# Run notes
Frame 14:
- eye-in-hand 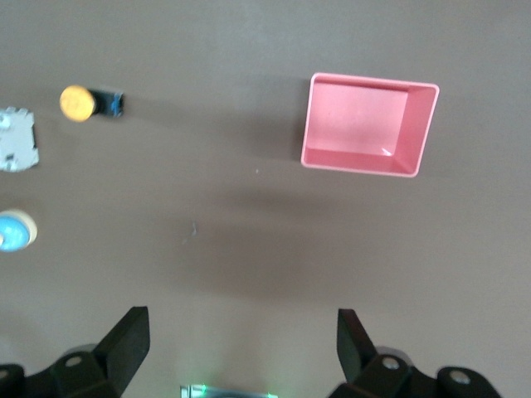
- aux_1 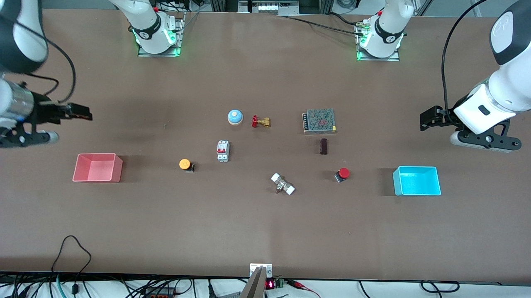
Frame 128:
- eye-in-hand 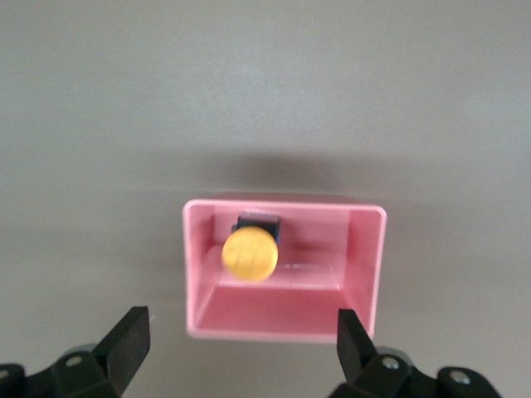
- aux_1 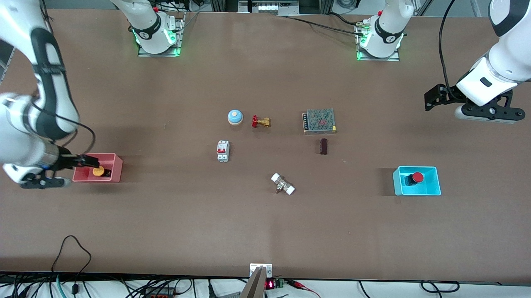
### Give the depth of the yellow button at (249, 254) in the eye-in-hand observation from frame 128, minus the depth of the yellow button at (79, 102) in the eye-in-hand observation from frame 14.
-14.9 centimeters

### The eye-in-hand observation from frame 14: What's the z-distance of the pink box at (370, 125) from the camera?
about 44.2 centimeters

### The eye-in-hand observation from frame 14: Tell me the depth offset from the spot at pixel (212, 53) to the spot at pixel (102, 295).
about 15.1 centimeters

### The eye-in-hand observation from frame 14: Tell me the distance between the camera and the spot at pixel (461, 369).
about 9.8 centimeters

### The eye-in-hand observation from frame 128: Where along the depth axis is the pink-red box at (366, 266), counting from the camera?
about 25.4 centimeters

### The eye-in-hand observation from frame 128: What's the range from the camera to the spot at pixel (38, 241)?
about 30.9 centimeters

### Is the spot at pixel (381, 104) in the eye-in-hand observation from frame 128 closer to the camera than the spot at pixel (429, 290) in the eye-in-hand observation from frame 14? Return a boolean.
true

